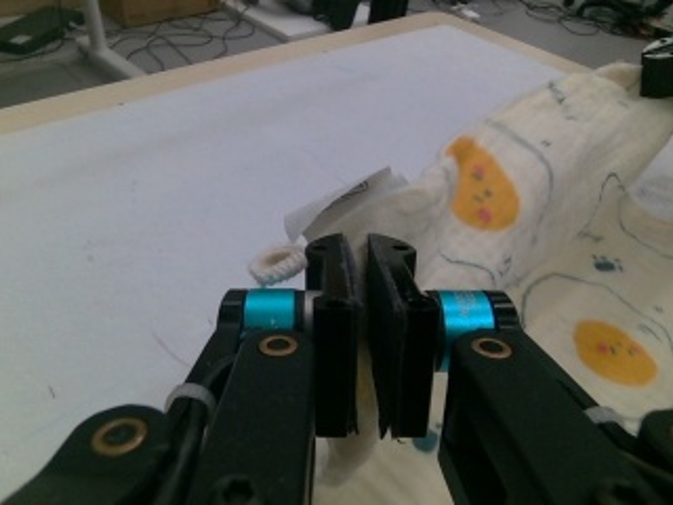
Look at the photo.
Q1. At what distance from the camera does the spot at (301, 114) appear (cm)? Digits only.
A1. 34.4

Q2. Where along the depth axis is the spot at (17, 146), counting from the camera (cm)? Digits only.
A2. 27.2

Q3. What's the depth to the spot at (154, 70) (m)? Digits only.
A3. 1.769

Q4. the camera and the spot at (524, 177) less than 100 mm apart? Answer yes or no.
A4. No.

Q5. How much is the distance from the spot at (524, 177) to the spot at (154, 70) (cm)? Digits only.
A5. 190.3

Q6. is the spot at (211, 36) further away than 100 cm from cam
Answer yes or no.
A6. Yes.

